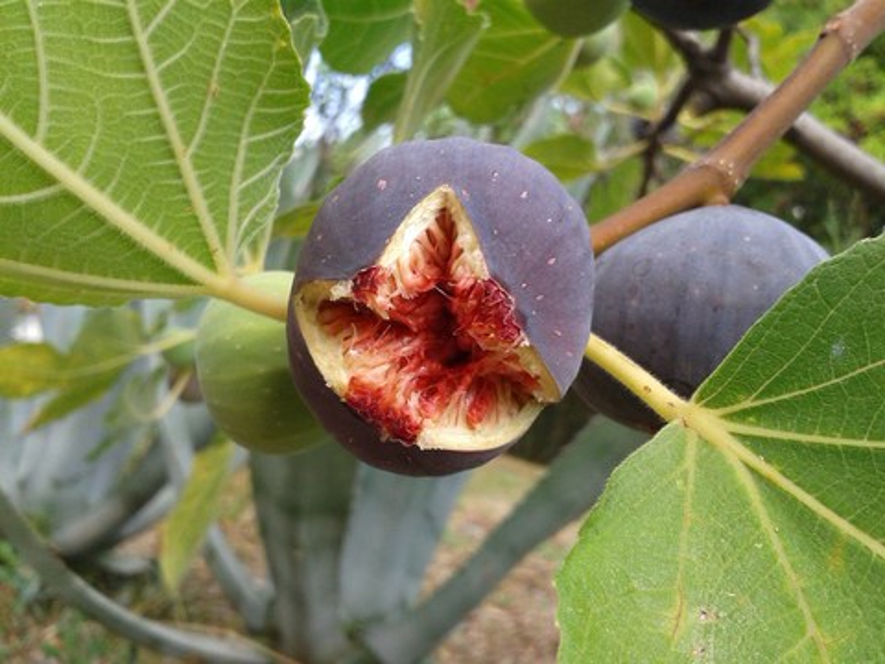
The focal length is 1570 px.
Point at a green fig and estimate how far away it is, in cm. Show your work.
Position in the image: (253, 375)
Opposite edges: (247, 277), (275, 452)
Span in the image = sqrt((275 - 247)^2 + (452 - 277)^2) = 177 px
Actual span ≈ 3.4 cm
Distance from the camera = focal length * actual span / span in the image = 1570 * 3.4 / 177 = 30.2 cm
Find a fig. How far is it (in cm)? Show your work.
Position in the image: (439, 305)
Opposite edges: (373, 463), (506, 150)
Span in the image = sqrt((506 - 373)^2 + (463 - 150)^2) = 340 px
Actual span ≈ 5.2 cm
Distance from the camera = focal length * actual span / span in the image = 1570 * 5.2 / 340 = 24.0 cm
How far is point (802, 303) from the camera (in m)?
0.254
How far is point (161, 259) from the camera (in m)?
0.263
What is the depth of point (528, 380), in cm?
24.5
